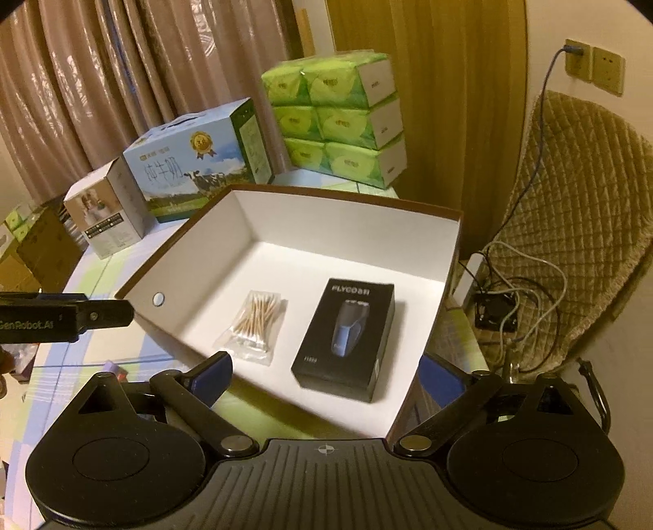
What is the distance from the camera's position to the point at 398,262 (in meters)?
0.392

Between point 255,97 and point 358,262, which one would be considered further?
point 255,97

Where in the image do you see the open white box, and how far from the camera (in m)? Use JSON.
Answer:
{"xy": [347, 228], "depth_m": 0.391}

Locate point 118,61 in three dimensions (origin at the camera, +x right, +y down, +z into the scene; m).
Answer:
(-0.940, -1.002, 0.861)

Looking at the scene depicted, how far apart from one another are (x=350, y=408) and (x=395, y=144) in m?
0.459

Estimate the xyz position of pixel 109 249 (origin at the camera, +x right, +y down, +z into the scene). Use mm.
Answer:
(-507, -77, 585)

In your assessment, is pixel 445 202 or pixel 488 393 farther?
pixel 445 202

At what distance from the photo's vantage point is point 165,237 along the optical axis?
0.592 m

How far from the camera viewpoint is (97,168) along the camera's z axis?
119.8 centimetres

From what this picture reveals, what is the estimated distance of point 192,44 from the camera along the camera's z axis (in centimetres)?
94.6

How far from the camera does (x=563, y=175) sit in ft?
1.607

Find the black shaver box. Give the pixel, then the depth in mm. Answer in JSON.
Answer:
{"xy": [345, 336], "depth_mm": 301}

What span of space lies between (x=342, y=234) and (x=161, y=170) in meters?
0.415

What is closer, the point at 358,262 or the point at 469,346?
the point at 469,346

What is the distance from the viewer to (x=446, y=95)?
57.0cm

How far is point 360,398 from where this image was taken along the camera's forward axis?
0.938 feet

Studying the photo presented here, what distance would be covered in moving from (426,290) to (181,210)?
527 millimetres

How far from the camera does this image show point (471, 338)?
12.74 inches

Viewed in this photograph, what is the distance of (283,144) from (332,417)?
613mm
